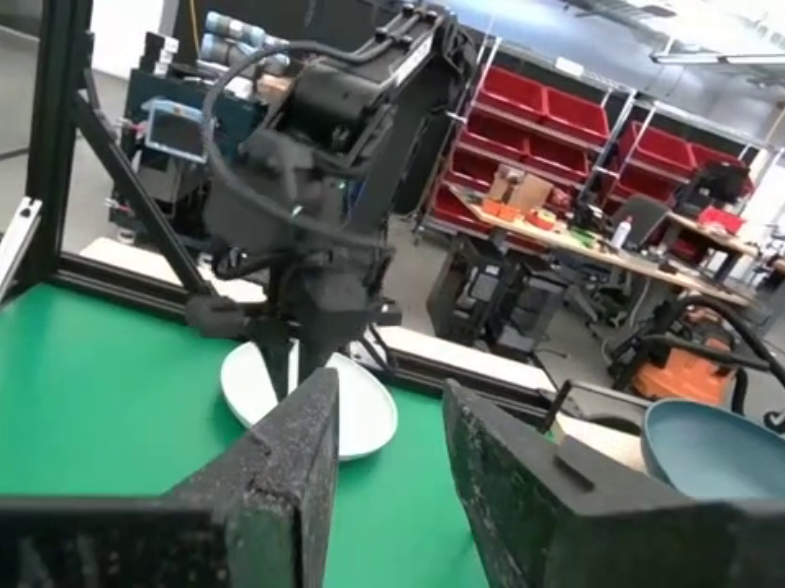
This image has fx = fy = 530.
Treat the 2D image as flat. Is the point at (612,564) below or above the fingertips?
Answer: Below.
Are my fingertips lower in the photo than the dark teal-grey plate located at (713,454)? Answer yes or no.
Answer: No.
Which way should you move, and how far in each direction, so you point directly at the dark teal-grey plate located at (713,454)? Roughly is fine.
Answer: 29 centimetres right; 21 centimetres down.
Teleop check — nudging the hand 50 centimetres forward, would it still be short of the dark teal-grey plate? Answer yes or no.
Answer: No.
